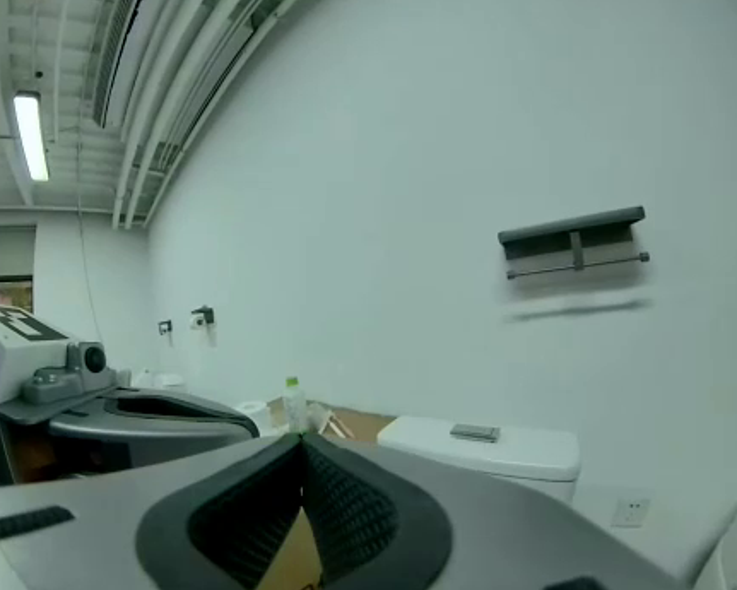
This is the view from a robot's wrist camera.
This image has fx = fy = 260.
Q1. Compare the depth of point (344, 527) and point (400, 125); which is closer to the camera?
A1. point (344, 527)

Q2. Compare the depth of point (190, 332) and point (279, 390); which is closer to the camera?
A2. point (279, 390)

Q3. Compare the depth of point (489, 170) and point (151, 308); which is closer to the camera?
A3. point (489, 170)

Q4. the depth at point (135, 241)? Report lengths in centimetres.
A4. about 257.2 cm

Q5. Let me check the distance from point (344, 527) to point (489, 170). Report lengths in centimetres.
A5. about 71.2 cm

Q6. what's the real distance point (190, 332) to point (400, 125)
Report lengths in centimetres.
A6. about 198.1 cm

